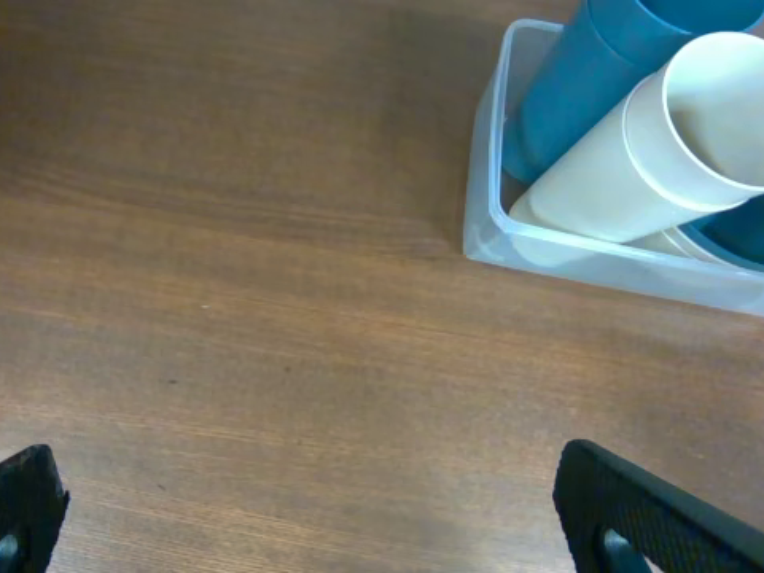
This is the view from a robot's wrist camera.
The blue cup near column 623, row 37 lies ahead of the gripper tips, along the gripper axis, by 26.4 centimeters.
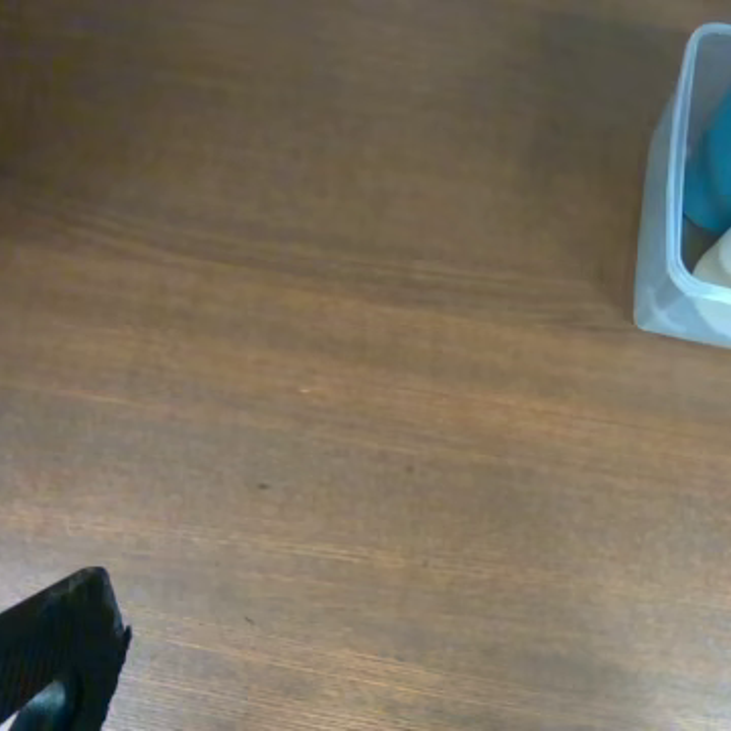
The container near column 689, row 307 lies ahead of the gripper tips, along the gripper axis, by 28.9 centimeters.
